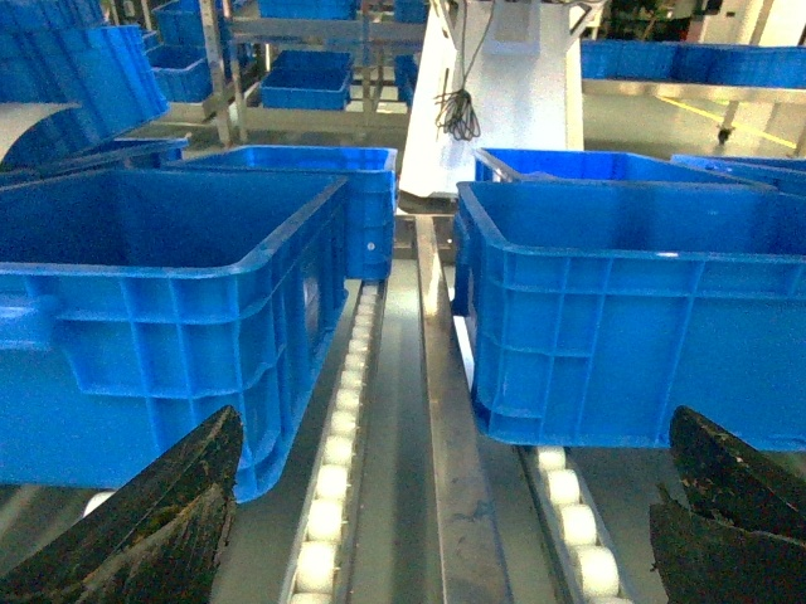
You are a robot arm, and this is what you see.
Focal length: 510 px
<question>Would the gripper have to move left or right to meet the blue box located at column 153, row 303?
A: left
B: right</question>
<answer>A</answer>
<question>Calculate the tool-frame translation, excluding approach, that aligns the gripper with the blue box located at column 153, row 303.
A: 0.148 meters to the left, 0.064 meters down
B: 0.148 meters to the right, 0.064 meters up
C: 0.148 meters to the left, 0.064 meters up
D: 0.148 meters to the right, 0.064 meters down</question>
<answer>A</answer>
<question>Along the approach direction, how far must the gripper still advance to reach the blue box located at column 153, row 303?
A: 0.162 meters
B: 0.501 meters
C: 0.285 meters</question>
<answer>A</answer>
